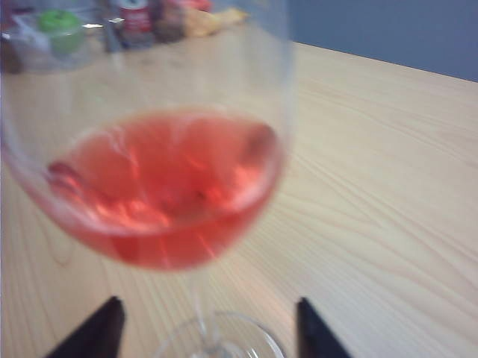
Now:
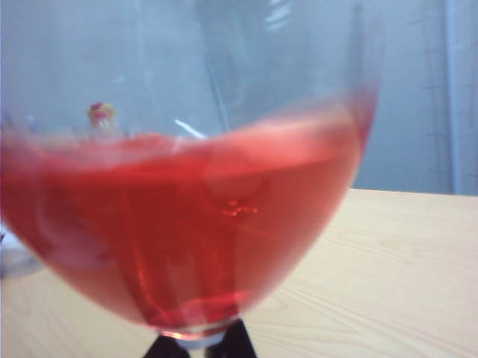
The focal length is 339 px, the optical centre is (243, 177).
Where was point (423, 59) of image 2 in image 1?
out of view
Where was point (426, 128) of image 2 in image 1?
out of view
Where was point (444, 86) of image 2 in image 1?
out of view
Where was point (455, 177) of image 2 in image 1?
out of view
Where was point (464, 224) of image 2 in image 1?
out of view
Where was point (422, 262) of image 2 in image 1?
out of view
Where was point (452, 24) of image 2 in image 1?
out of view
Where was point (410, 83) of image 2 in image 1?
out of view
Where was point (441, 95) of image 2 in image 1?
out of view
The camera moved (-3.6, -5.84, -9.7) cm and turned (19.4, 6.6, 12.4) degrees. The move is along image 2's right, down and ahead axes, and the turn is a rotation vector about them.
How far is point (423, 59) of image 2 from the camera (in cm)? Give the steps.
In image 1: out of view, so can't triangulate
Depth by eye ≈ 142.1 cm
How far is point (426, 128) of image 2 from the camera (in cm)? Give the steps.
In image 1: out of view, so can't triangulate
Depth by eye ≈ 151.3 cm
